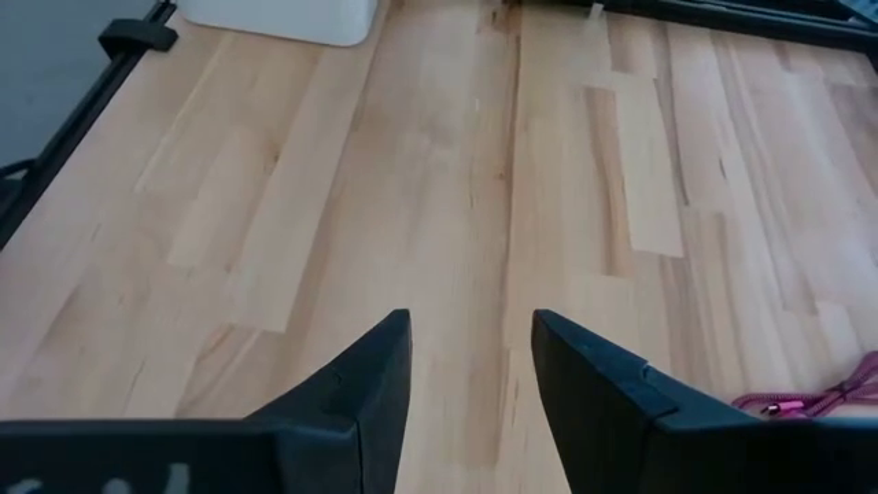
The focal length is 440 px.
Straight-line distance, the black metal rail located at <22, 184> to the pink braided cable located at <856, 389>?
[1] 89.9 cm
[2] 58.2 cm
2
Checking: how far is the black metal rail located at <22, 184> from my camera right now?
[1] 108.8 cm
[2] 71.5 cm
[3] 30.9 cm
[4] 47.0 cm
3
